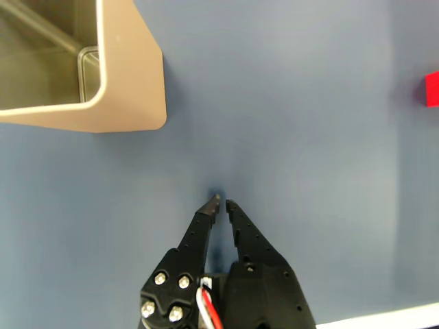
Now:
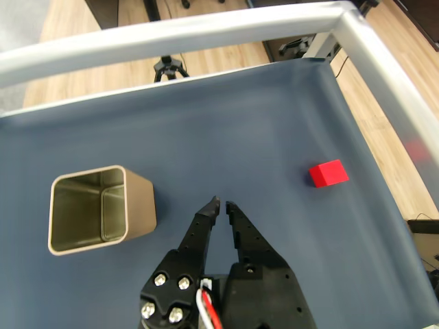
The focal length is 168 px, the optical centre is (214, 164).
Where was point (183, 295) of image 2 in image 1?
on the gripper
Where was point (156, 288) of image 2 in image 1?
on the gripper
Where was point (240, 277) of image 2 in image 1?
on the gripper
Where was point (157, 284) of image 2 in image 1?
on the gripper
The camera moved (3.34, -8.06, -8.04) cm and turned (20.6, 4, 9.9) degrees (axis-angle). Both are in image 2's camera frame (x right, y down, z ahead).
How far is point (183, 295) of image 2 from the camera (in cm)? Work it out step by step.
Same point in image 1: it moves with the camera, so can't triangulate
Estimated depth ≈ 7.1 cm
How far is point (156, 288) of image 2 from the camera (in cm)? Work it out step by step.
Same point in image 1: it moves with the camera, so can't triangulate
Estimated depth ≈ 7.3 cm
